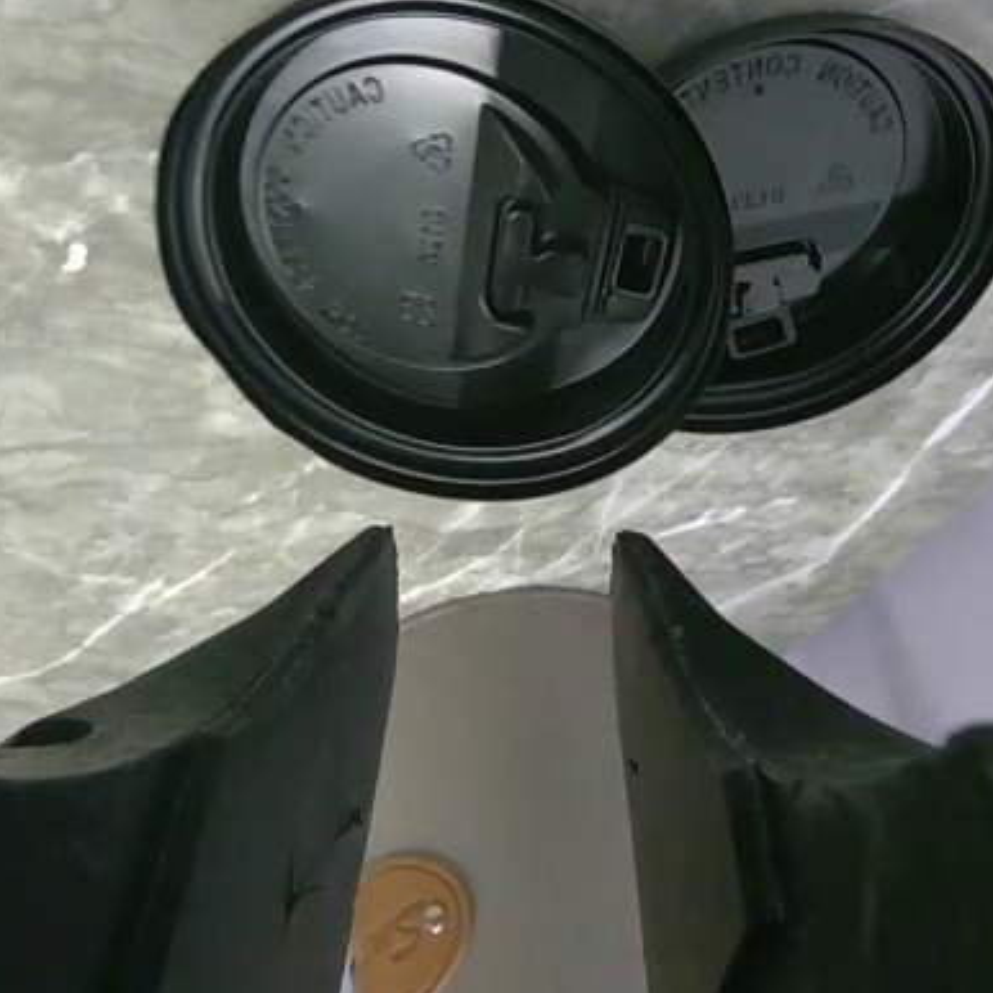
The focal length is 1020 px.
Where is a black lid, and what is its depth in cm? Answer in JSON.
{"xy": [448, 230], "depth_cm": 17.0}
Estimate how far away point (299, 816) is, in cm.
8.9
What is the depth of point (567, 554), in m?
0.293
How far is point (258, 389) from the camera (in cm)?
18.3
